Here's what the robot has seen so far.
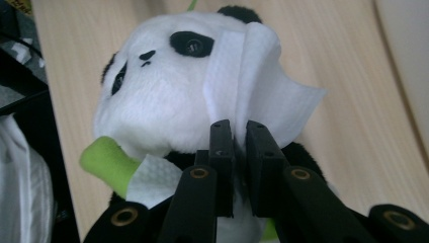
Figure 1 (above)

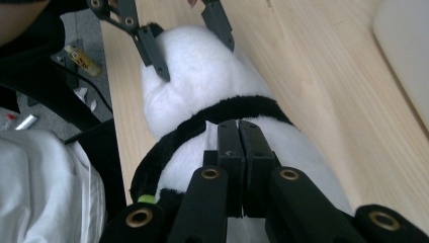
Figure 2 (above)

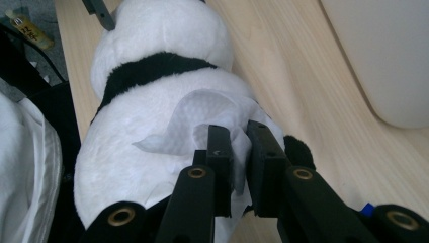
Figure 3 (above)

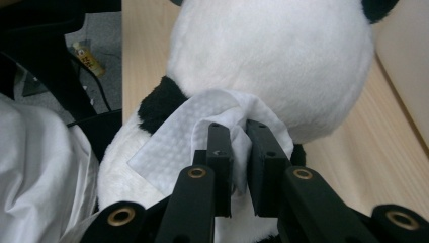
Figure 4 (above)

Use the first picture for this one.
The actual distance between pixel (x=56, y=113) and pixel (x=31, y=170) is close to 10.6 centimeters.
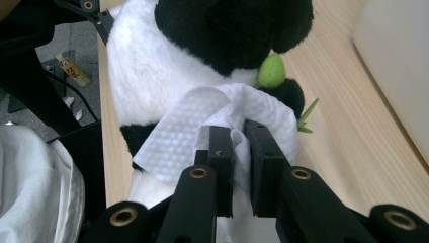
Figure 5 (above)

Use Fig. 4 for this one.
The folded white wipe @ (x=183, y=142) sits 11.5 centimeters from the camera.
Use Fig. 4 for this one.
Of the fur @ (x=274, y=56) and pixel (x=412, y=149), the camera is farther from pixel (x=412, y=149).
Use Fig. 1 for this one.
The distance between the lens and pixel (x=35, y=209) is 26.0 centimeters.
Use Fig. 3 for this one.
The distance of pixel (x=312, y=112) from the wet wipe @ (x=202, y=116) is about 18.2 centimeters.
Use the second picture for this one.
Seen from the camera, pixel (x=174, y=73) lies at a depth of 16.2 centimeters.
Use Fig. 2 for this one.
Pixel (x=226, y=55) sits 16.4 centimeters from the camera.
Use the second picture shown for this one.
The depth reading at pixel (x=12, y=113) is 114.4 centimeters.
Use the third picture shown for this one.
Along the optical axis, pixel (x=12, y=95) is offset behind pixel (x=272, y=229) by 81.1 centimeters.
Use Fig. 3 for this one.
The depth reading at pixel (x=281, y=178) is 7.4 centimeters.
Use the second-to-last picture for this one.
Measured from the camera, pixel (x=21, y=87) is 121.9 centimeters away.
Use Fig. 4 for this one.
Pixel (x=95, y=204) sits 31.3 centimeters from the camera.
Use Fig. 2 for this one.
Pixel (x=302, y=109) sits 25.8 centimeters from the camera.
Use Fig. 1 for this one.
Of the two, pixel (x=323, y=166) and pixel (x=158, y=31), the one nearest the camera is pixel (x=158, y=31).
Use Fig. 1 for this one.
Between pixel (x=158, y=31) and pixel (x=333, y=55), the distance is 18.5 centimeters.
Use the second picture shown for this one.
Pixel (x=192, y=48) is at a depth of 16.4 centimeters.
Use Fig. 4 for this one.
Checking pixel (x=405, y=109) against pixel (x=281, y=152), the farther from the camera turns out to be pixel (x=405, y=109).
